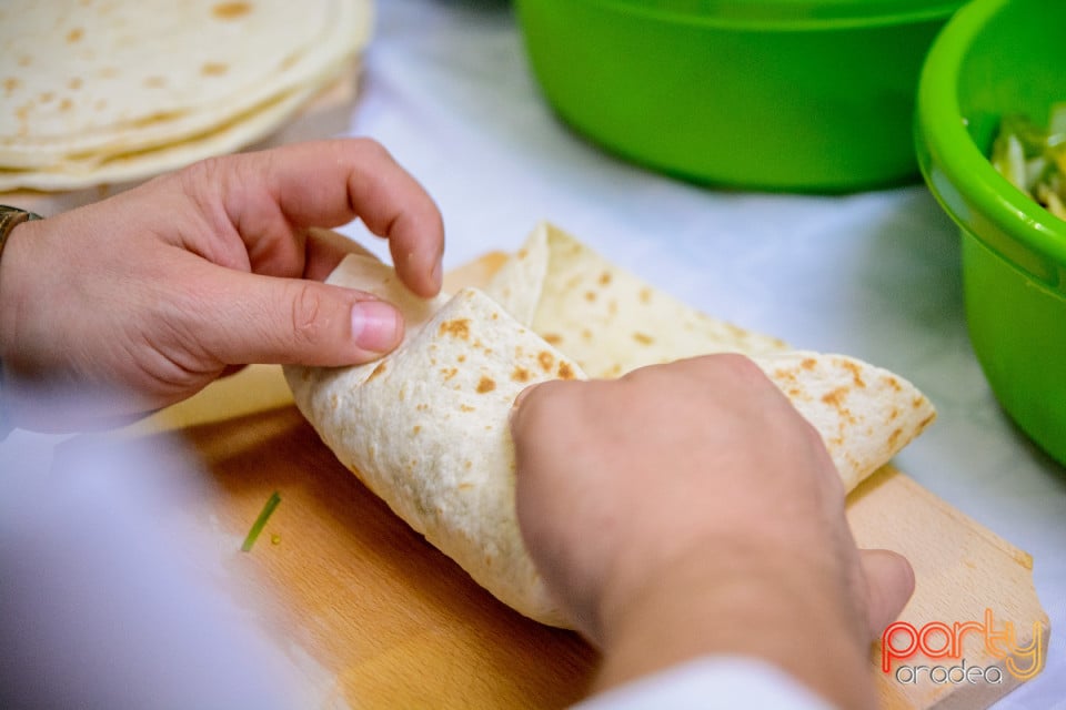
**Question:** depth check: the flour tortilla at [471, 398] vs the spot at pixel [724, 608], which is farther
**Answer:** The flour tortilla at [471, 398]

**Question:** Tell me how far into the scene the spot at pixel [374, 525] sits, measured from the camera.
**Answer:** About 501 mm

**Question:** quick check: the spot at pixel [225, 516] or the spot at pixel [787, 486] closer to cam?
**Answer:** The spot at pixel [787, 486]

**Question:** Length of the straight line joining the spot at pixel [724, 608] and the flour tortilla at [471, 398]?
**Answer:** About 139 mm

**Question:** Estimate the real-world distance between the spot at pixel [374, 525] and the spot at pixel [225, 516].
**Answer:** About 51 mm

